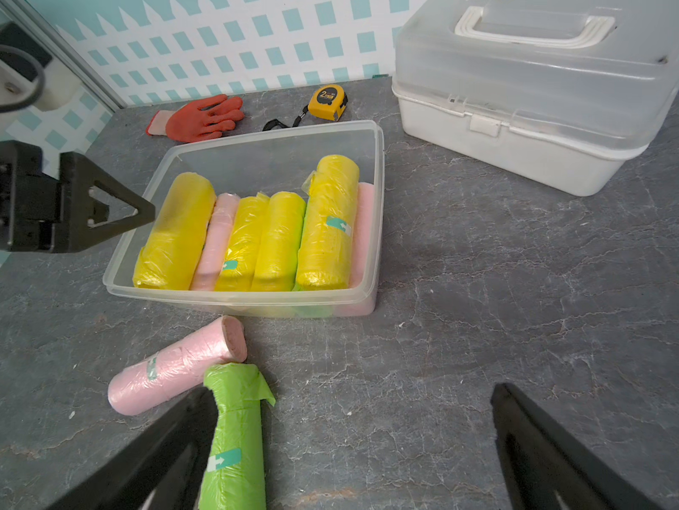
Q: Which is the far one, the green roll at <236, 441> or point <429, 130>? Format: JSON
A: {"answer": "point <429, 130>"}
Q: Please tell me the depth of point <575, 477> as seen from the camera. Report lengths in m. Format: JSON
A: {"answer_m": 0.061}
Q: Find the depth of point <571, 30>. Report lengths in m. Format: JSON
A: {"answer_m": 0.247}
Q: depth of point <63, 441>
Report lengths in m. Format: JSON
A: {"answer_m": 0.355}
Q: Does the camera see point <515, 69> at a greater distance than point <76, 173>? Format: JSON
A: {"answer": true}
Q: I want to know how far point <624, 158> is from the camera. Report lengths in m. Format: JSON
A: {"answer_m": 0.246}
